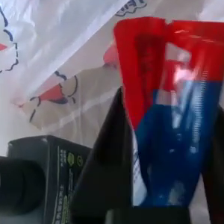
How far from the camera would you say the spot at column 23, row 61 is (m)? About 0.190 m.
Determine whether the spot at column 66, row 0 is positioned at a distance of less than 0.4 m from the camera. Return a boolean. True
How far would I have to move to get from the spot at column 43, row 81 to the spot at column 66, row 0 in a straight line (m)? It comes to 0.079 m.
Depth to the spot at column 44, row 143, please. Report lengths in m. I'd say 0.156 m.
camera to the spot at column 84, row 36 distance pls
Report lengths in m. I'd say 0.186 m.
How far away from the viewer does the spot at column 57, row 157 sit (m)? 0.159 m from the camera.
